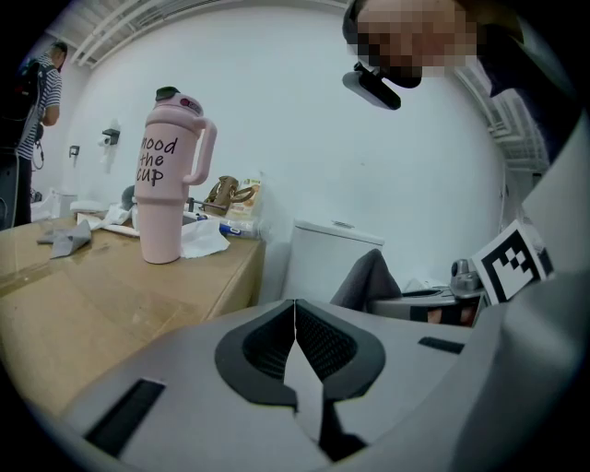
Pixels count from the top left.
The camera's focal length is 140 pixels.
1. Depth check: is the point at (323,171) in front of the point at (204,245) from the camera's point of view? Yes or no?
no
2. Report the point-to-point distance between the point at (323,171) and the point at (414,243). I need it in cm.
approx. 72.7 centimeters
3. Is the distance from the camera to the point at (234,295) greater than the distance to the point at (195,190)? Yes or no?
no
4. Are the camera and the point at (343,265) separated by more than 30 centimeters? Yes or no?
yes
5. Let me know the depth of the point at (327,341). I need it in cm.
approx. 6.9 centimeters
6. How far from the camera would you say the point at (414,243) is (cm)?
approx. 72.7 centimeters
